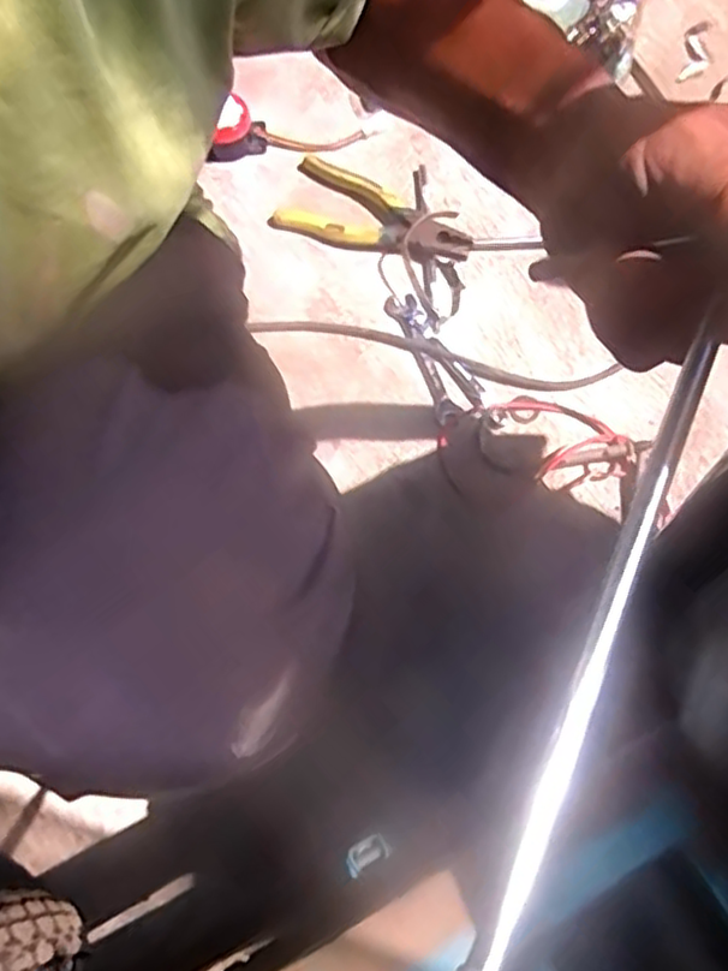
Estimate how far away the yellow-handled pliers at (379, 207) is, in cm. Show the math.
Edges: (271, 214), (474, 248)
Real size across the view ≈ 20.8 cm
Apparent size = sqrt((474 - 271)^2 + (248 - 214)^2) = 206 px
Focal length ≈ 780 px
Distance from the camera = focal length * real size / apparent size = 780 * 20.8 / 206 = 78.8 cm
